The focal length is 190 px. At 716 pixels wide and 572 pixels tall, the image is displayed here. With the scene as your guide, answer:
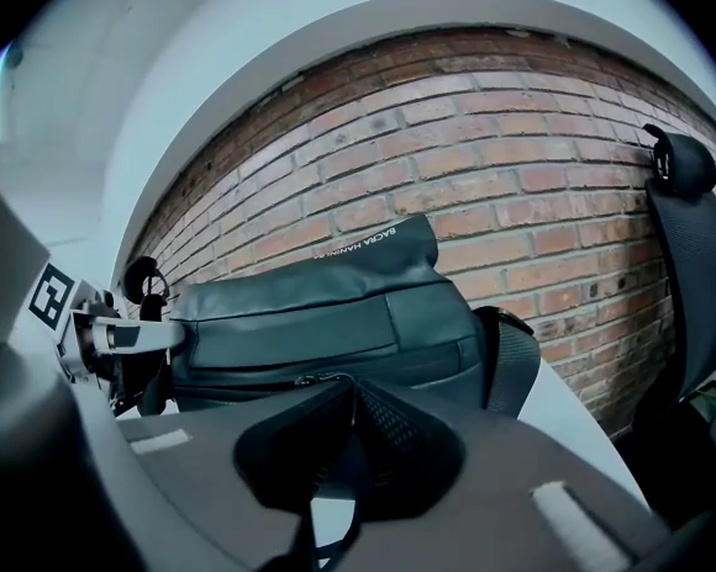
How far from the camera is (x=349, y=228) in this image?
0.36m

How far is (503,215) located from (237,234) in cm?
62.3

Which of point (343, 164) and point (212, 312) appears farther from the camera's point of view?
point (343, 164)

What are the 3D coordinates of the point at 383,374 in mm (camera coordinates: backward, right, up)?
(-118, 17, -60)

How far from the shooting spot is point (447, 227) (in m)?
0.31

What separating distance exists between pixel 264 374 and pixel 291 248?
335 mm

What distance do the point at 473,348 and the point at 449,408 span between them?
0.05 m

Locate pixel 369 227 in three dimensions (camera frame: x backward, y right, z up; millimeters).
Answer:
(-354, 23, 114)

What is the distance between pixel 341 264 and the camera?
148 millimetres

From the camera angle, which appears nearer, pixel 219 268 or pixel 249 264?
pixel 249 264

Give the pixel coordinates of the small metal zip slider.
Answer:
(309, 379)

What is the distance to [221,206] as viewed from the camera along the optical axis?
1.525ft

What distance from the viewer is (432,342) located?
106mm

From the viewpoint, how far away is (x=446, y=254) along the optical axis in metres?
0.32

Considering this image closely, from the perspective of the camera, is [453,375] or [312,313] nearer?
[453,375]

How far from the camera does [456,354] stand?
102mm

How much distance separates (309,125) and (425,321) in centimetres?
48.0

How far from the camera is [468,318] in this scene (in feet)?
0.35
